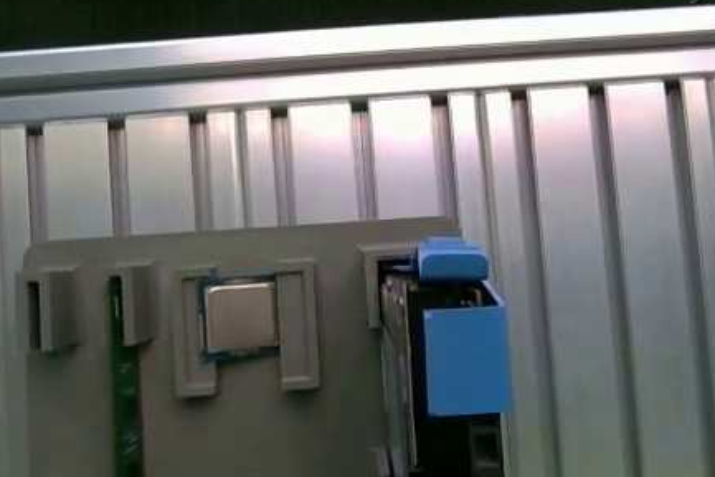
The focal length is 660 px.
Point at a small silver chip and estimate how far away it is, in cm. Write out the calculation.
Pixel: (240, 309)
Endpoints: (205, 318), (276, 318)
Size in the image = 276 − 205 = 71 px
Physical size ≈ 3.2 cm
Distance = focal length × physical size ÷ size in the image = 660 × 3.2 ÷ 71 = 29.7 cm
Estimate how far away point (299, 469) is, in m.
0.304
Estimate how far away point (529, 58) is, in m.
0.328
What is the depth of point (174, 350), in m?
0.297
